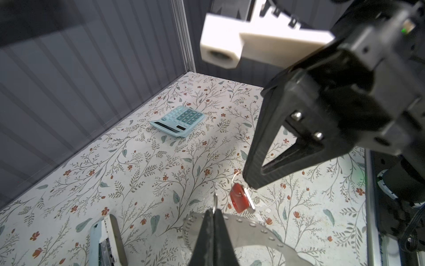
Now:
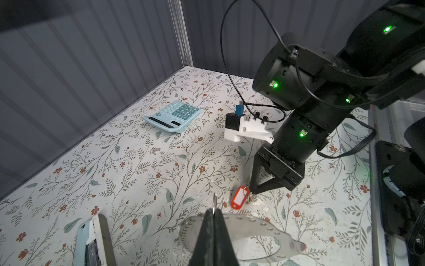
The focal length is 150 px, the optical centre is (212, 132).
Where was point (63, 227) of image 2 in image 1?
[75, 227]
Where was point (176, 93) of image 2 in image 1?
[180, 98]
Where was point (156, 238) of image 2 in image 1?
[164, 238]
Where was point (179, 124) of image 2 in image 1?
[184, 129]
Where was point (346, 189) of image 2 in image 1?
[342, 192]
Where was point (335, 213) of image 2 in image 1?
[333, 214]
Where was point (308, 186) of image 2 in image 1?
[307, 189]
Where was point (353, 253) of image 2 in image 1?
[349, 251]
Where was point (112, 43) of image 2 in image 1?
[120, 51]
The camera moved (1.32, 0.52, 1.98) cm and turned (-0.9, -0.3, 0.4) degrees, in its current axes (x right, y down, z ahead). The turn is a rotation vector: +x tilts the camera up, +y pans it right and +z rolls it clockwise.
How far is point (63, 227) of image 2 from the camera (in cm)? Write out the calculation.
Match in image 1: (75, 227)
Lens distortion: small, but non-square pixels can throw off triangulation
Depth ≈ 30.8 cm
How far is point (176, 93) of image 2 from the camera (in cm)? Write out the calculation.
Match in image 1: (180, 98)
Lens distortion: small
Corrected for the turn = (180, 98) rotated by (0.9, 0.3, -0.4) degrees = (180, 96)
Shift in x = 180 − 176 = 4 px, too small to triangulate
Depth ≈ 58.9 cm
